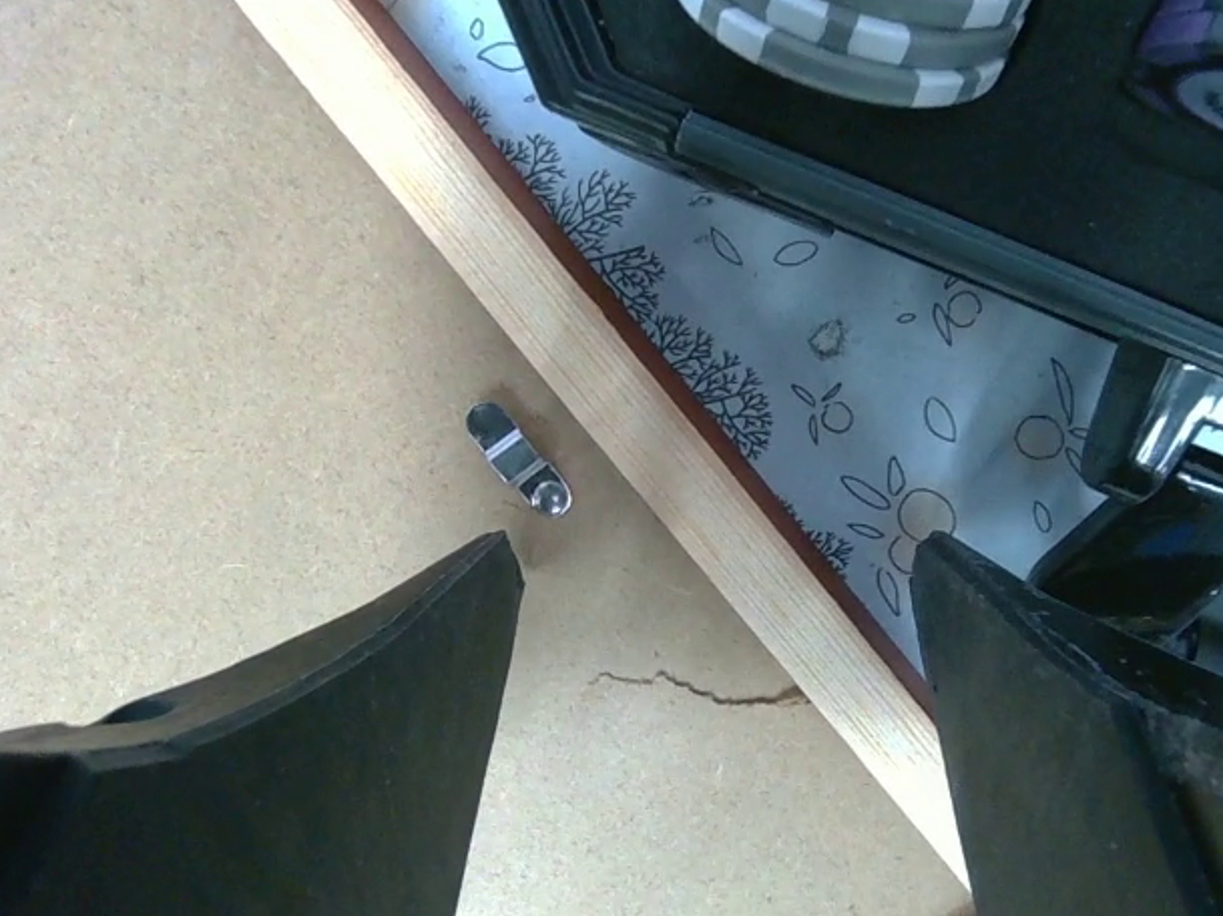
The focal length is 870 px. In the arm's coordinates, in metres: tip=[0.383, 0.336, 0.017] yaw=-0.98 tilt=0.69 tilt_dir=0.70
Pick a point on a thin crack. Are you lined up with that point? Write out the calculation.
Thin crack: pixel (691, 688)
Where the gripper would land, going straight down: (712, 552)
Error right in the image ≈ -0.005 m
Error up in the image ≈ -0.029 m
Image right, in the arm's axes = (cos(yaw), sin(yaw)) = (cos(-0.98), sin(-0.98)) = (0.557, -0.830)
Image up, in the arm's axes = (-sin(yaw), cos(yaw)) = (0.830, 0.557)
Move = error right * image right + error up * image up = -0.005 * (0.557, -0.830) + (-0.029) * (0.830, 0.557) = (-0.027, -0.012) m
Target = tip + move = (0.383, 0.336) + (-0.027, -0.012) = (0.356, 0.324) m
Length of the move = sqrt((-0.027)^2 + (-0.012)^2) = 0.030 m
Lined up (within 0.02 m)? 0.030 >= 0.02, so no
